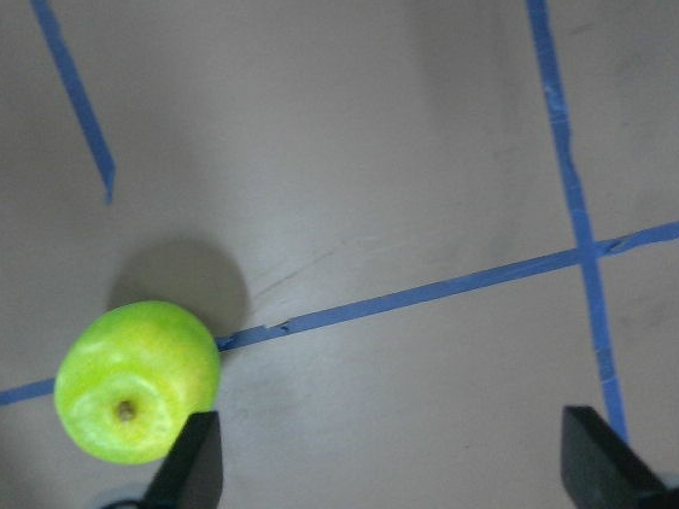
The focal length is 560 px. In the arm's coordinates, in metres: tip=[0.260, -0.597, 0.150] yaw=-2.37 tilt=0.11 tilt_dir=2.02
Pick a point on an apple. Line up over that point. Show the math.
Apple: pixel (141, 369)
Spot straight below the gripper: (377, 260)
Gap right in the image ~ -0.117 m
Gap up in the image ~ -0.037 m
Image right, in the arm's axes = (cos(yaw), sin(yaw)) = (cos(-2.37), sin(-2.37)) = (-0.717, -0.697)
Image up, in the arm's axes = (-sin(yaw), cos(yaw)) = (0.697, -0.717)
Move = gap right * image right + gap up * image up = -0.117 * (-0.717, -0.697) + (-0.037) * (0.697, -0.717) = (0.058, 0.108) m
Target = tip + move = (0.260, -0.597) + (0.058, 0.108) = (0.318, -0.489) m
Distance to move = sqrt(0.058**2 + 0.108**2) = 0.123 m
Already lined up (within 0.02 m)? 0.123 >= 0.02, so no
